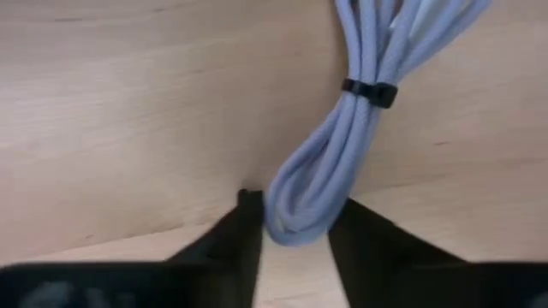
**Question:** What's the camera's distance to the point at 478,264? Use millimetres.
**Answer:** 37 mm

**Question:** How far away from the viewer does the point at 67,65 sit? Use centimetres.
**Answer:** 8.5 cm

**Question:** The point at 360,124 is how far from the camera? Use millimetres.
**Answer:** 80 mm

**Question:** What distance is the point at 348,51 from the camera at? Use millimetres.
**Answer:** 78 mm

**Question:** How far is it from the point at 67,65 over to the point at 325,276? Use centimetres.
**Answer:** 12.0 cm

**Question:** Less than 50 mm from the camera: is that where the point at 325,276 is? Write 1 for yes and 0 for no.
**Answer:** 0

